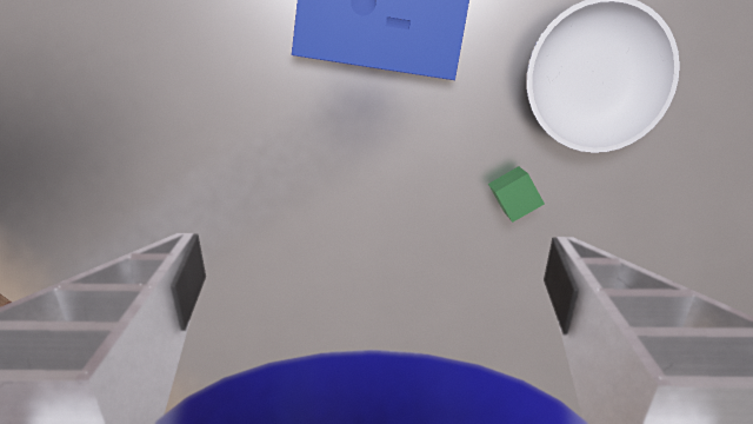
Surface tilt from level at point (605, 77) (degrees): 0
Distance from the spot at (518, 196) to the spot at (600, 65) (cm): 9.6
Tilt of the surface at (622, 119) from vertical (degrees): 47
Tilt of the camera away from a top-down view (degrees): 16
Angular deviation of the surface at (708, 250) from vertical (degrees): 90
